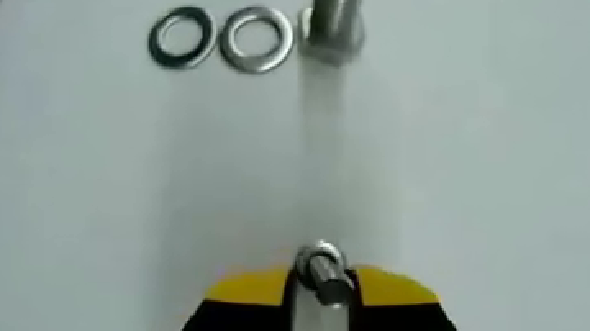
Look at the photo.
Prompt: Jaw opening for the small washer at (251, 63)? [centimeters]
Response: 4 cm

